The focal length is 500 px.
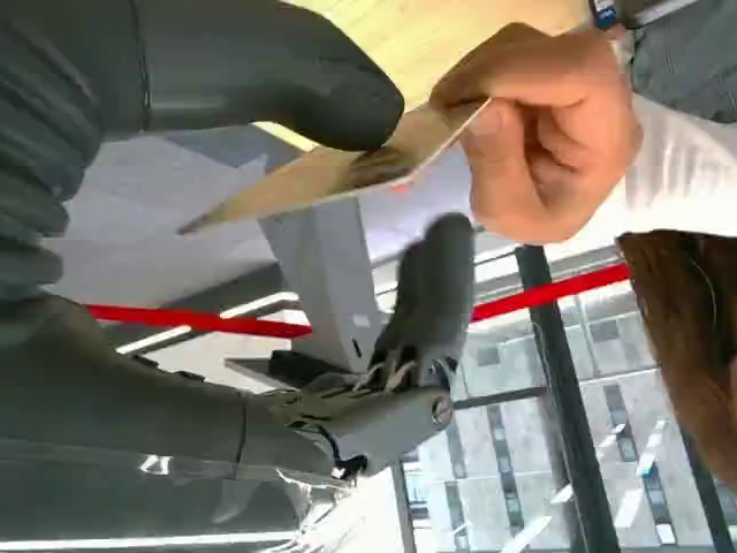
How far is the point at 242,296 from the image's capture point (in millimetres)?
2864

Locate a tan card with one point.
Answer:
(333,172)

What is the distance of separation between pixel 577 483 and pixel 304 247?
2.210 m

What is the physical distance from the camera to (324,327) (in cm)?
115.5

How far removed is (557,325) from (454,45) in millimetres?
2620

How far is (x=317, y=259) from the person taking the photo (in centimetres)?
119.9

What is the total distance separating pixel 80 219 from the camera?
2.088 metres

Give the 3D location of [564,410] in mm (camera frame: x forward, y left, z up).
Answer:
(2695, -1088, -744)

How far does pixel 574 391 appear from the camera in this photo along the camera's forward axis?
106.67 inches

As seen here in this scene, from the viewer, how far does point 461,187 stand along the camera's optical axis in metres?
2.377

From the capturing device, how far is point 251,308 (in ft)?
9.223

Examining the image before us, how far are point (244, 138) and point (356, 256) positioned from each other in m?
0.690

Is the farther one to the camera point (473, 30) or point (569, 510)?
point (569, 510)

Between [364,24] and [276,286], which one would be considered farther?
[276,286]

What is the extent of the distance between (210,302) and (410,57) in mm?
2667

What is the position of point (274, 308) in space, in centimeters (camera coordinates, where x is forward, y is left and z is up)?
(282.2, 52.0, -17.8)

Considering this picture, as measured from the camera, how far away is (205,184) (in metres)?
1.975
